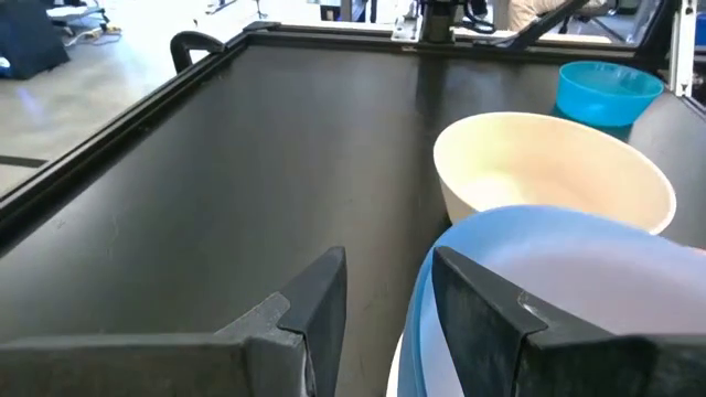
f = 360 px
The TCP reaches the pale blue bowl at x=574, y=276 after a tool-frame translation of 8.1 cm to the right, 2.5 cm down and 3.3 cm forward.
